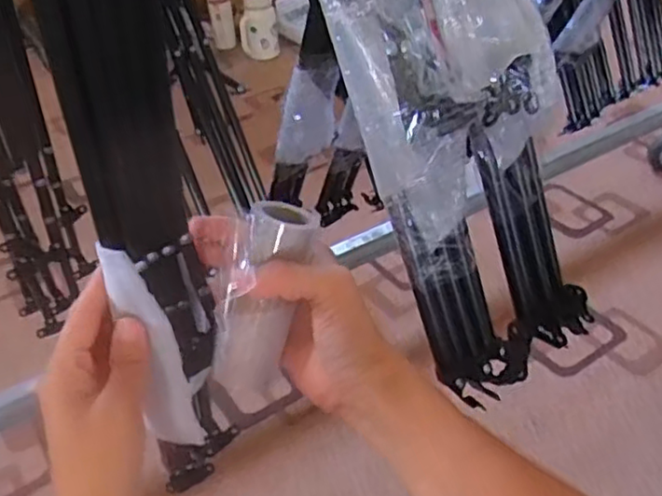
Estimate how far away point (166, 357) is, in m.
0.350
